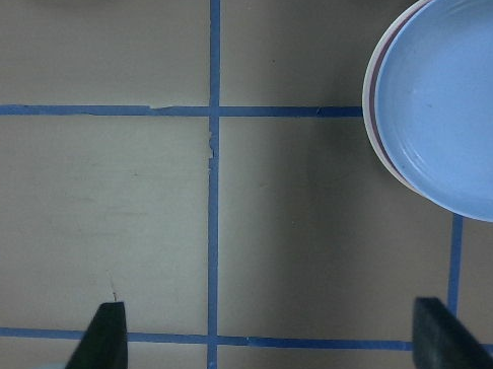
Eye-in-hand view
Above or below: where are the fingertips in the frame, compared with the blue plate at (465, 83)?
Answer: below
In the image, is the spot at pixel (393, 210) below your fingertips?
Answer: no
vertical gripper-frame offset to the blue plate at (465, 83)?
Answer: 3.2 inches up
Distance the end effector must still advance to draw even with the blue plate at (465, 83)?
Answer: 11.3 inches
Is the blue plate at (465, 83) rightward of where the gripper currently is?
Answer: yes
